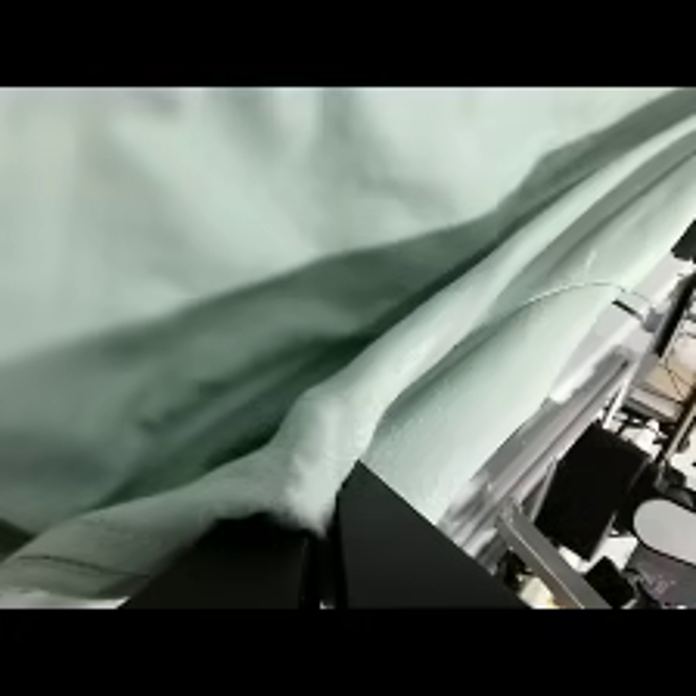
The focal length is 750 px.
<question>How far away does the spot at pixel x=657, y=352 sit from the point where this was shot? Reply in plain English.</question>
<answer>Looking through the camera, the spot at pixel x=657, y=352 is about 124.5 cm away.</answer>
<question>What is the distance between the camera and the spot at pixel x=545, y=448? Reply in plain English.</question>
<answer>From where the picture was taken, the spot at pixel x=545, y=448 is about 78.3 cm away.</answer>
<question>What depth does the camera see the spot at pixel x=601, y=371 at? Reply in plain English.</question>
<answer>The estimated depth of the spot at pixel x=601, y=371 from the camera is 88.8 cm.</answer>
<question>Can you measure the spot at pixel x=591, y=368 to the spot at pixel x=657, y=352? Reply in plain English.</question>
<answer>distance from the spot at pixel x=591, y=368 to the spot at pixel x=657, y=352 is roughly 46.3 cm</answer>
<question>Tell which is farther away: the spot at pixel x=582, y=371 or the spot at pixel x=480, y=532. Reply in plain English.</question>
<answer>Between the spot at pixel x=480, y=532 and the spot at pixel x=582, y=371, the one that lies farther from the camera is the spot at pixel x=582, y=371.</answer>
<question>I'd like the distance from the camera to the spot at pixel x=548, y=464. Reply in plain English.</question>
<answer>The distance between the lens and the spot at pixel x=548, y=464 is 79.0 cm.</answer>
